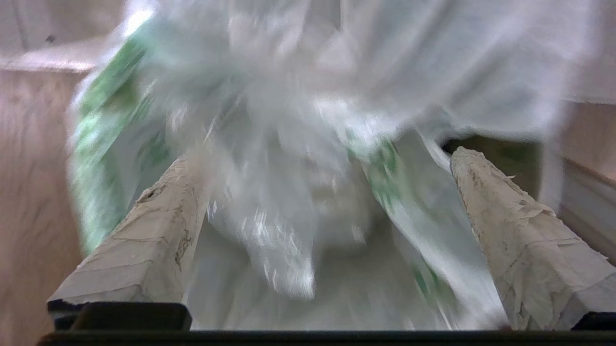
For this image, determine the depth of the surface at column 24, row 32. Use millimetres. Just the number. 409
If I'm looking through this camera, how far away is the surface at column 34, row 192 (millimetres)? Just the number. 489
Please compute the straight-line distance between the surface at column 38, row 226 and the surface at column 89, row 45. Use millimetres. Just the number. 317
